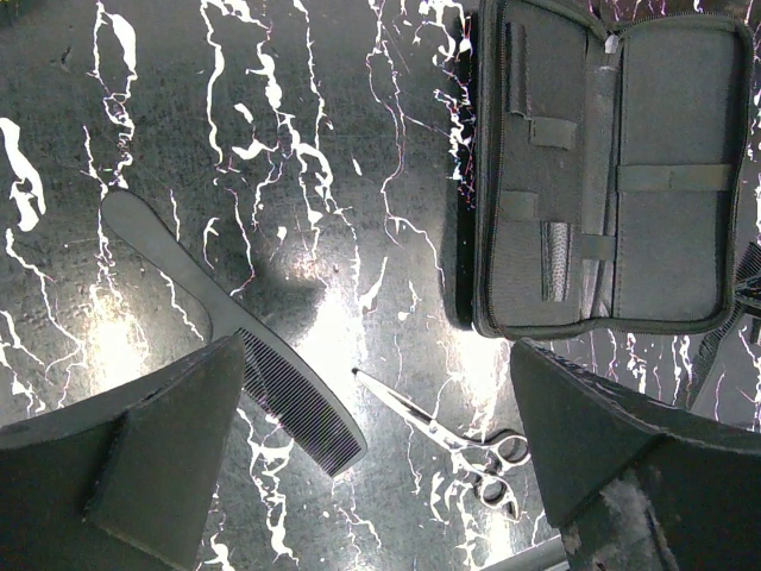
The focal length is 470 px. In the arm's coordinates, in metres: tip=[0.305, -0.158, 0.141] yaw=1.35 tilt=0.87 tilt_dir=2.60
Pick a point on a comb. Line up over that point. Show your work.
Comb: at (278, 380)
Where the gripper would land: (300, 310)
Error right in the image ~ -0.013 m
Error up in the image ~ -0.040 m
Image right, in the arm's axes = (cos(yaw), sin(yaw)) = (cos(1.35), sin(1.35)) = (0.219, 0.976)
Image up, in the arm's axes = (-sin(yaw), cos(yaw)) = (-0.976, 0.219)
Move = error right * image right + error up * image up = -0.013 * (0.219, 0.976) + (-0.040) * (-0.976, 0.219) = (0.036, -0.021) m
New position = tip + move = (0.305, -0.158) + (0.036, -0.021) = (0.341, -0.179) m
Length of the move = sqrt(0.036**2 + (-0.021)**2) = 0.042 m
Lined up to begin with (within 0.02 m)? 0.042 >= 0.02, so no
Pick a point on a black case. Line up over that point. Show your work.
Black case: at (614, 125)
Where the gripper would land: (300, 310)
Error right in the image ~ 0.221 m
Error up in the image ~ 0.130 m
Image right, in the arm's axes = (cos(yaw), sin(yaw)) = (cos(1.35), sin(1.35)) = (0.219, 0.976)
Image up, in the arm's axes = (-sin(yaw), cos(yaw)) = (-0.976, 0.219)
Move = error right * image right + error up * image up = 0.221 * (0.219, 0.976) + 0.130 * (-0.976, 0.219) = (-0.078, 0.244) m
New position = tip + move = (0.305, -0.158) + (-0.078, 0.244) = (0.227, 0.086) m
Length of the move = sqrt((-0.078)**2 + 0.244**2) = 0.256 m
Lined up to begin with (within 0.02 m)? 0.256 >= 0.02, so no
